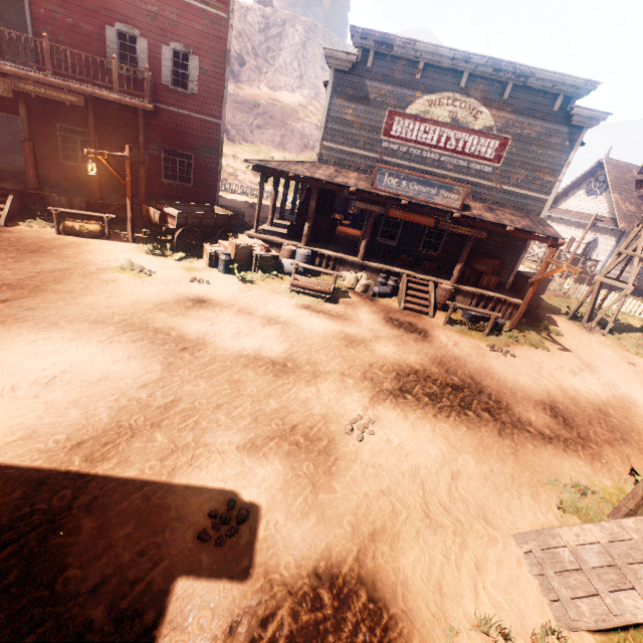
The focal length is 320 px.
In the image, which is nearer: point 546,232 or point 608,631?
point 608,631

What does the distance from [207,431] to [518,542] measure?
16.1 ft

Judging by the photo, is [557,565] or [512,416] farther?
[512,416]

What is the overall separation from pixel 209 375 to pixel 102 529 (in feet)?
10.1

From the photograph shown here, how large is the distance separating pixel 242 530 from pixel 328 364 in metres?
4.28

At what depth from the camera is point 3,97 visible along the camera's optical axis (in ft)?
41.7

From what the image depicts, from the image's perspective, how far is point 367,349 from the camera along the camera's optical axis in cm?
891

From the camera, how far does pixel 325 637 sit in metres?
3.24

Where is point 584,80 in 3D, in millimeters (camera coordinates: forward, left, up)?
(11461, -9366, 8578)

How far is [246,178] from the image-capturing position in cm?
3466

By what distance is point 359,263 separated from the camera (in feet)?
44.6

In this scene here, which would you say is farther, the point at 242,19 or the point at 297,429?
the point at 242,19

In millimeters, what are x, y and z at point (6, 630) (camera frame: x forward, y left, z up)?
(2809, 2752, -2699)

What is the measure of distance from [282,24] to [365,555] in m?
86.2

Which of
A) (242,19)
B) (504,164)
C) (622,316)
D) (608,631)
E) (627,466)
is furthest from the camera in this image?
(242,19)

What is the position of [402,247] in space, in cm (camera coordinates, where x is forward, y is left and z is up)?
(1491, -375, 343)

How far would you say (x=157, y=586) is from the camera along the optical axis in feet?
10.8

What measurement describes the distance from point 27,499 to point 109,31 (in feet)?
56.5

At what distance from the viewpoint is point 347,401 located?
6.66 m

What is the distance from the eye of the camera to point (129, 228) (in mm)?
12133

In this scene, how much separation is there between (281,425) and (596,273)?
1313 inches

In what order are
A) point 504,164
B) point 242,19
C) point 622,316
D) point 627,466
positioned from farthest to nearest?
point 242,19 > point 622,316 > point 504,164 > point 627,466

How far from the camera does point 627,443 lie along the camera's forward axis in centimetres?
753
